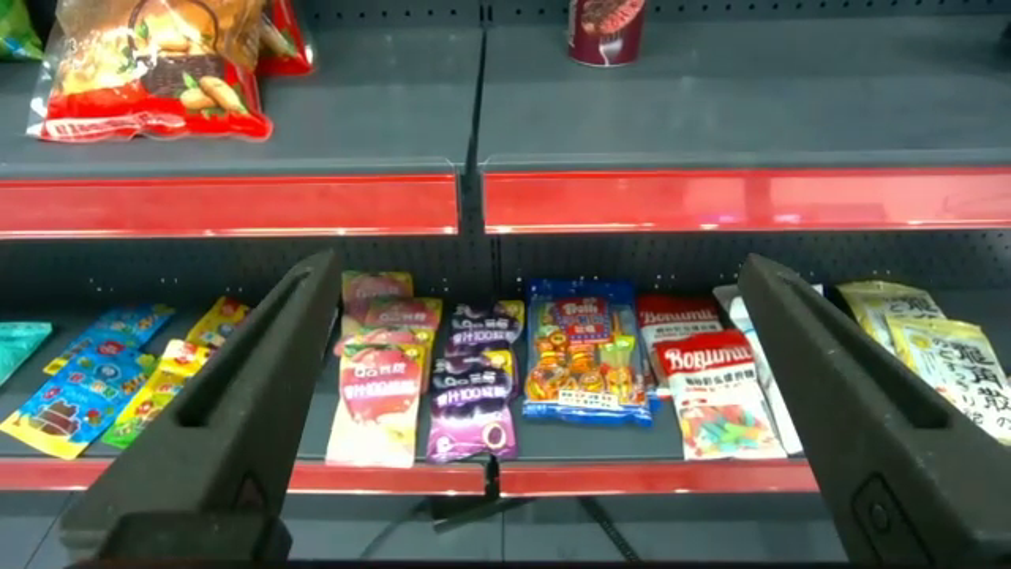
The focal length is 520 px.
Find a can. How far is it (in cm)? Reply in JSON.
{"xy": [591, 45], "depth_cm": 44.5}
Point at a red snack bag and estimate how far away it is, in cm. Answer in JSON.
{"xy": [149, 65], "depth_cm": 37.0}
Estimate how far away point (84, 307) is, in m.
0.852
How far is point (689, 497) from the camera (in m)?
0.925
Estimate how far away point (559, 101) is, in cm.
40.2
